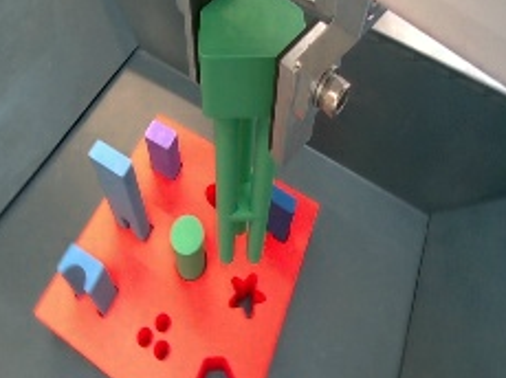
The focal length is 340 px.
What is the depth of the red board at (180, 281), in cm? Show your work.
Physical size ≈ 23.1 cm
Edges: (86, 227), (279, 337)
Size in pixels = √((279 − 86)² + (337 − 227)²) = 222 px
Depth = focal length × physical size ÷ size in pixels = 340 × 23.1 ÷ 222 = 35.4 cm
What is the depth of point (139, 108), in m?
0.531
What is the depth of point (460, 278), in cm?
38.2
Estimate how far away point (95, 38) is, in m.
0.539
